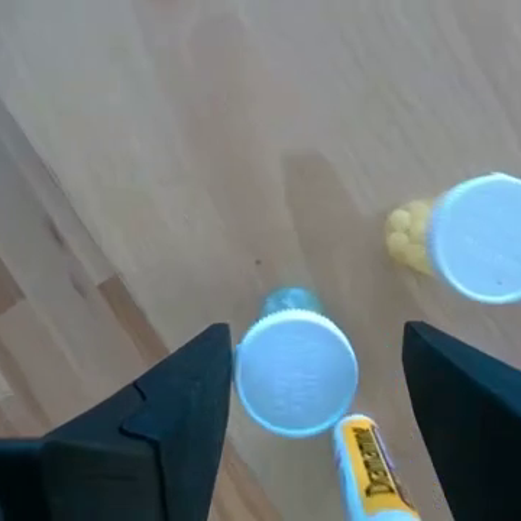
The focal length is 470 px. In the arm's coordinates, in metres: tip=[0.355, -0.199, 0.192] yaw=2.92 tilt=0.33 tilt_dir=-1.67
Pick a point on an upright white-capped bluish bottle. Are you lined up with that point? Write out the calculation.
Upright white-capped bluish bottle: at (297, 372)
Spot straight below the gripper: (325, 340)
Offset right in the image ≈ -0.006 m
Offset up in the image ≈ -0.004 m
Image right, in the arm's axes = (cos(yaw), sin(yaw)) = (cos(2.92), sin(2.92)) = (-0.976, 0.220)
Image up, in the arm's axes = (-sin(yaw), cos(yaw)) = (-0.220, -0.976)
Move = offset right · image right + offset up · image up = -0.006 · (-0.976, 0.220) + (-0.004) · (-0.220, -0.976) = (0.007, 0.003) m
Target = tip + move = (0.355, -0.199) + (0.007, 0.003) = (0.362, -0.196) m
Distance to move = √(0.007² + 0.003²) = 0.008 m
Lined up (within 0.02 m)? 0.008 < 0.02, so yes
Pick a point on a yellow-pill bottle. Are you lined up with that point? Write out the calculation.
Yellow-pill bottle: at (495, 238)
Spot straight below the gripper: (325, 340)
Offset right in the image ≈ 0.034 m
Offset up in the image ≈ 0.023 m
Image right, in the arm's axes = (cos(yaw), sin(yaw)) = (cos(2.92), sin(2.92)) = (-0.976, 0.220)
Image up, in the arm's axes = (-sin(yaw), cos(yaw)) = (-0.220, -0.976)
Move = offset right · image right + offset up · image up = 0.034 · (-0.976, 0.220) + 0.023 · (-0.220, -0.976) = (-0.038, -0.015) m
Target = tip + move = (0.355, -0.199) + (-0.038, -0.015) = (0.317, -0.214) m
Distance to move = √((-0.038)² + (-0.015)²) = 0.041 m
Lined up (within 0.02 m)? 0.041 ≥ 0.02, so no
